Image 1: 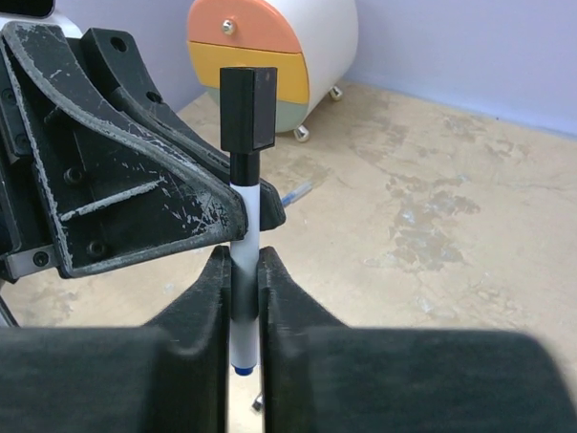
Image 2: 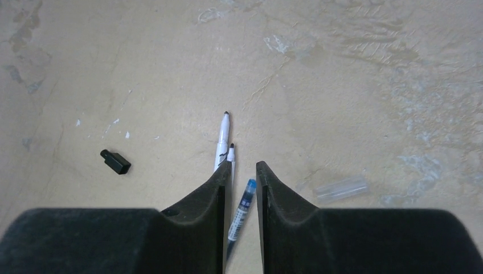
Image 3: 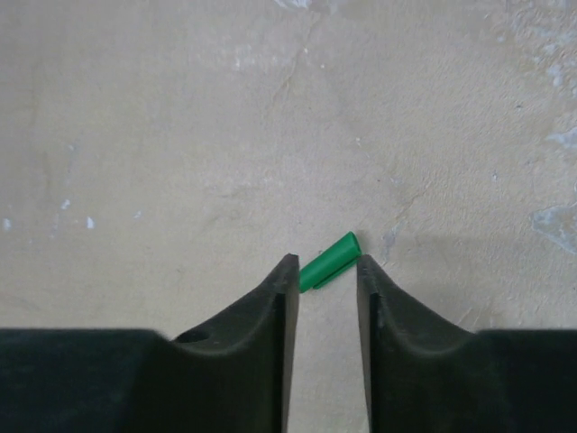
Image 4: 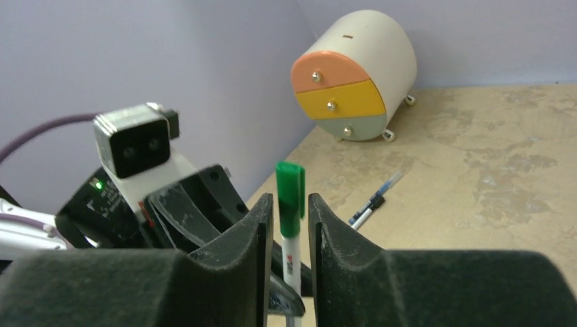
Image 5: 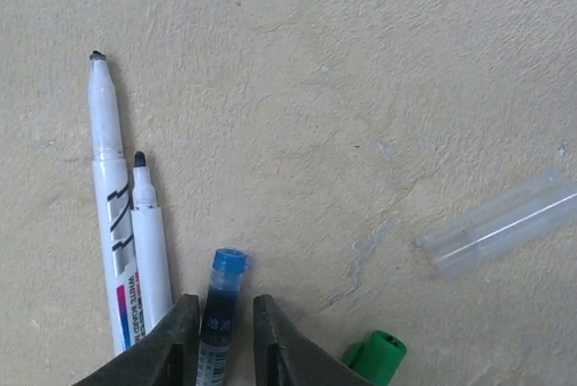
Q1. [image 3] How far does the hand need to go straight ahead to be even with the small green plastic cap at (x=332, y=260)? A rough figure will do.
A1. 3 centimeters

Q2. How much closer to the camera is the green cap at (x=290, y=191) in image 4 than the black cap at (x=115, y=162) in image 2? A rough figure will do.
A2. 12 centimeters

